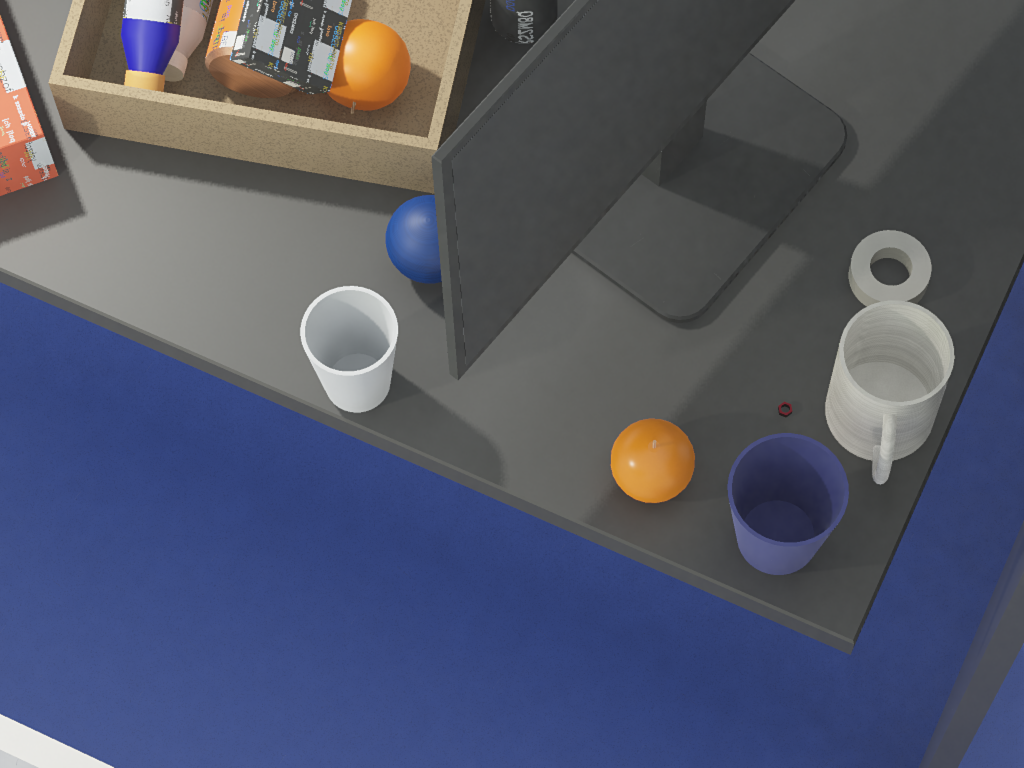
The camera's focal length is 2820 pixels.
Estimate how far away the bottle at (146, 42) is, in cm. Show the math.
True size: about 4.1 cm
Edges: (122, 39), (176, 46)
Apparent size = sqrt((176 - 122)^2 + (46 - 39)^2) = 54 px
Depth = focal length * true size / apparent size = 2820 * 4.1 / 54 = 214.1 cm
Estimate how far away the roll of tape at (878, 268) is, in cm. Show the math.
True size: about 6.1 cm
Edges: (849, 270), (930, 265)
Apparent size = sqrt((930 - 849)^2 + (270 - 265)^2) = 81 px
Depth = focal length * true size / apparent size = 2820 * 6.1 / 81 = 212.4 cm
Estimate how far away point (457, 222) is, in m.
1.780
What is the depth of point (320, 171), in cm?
217.9
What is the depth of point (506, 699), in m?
2.750
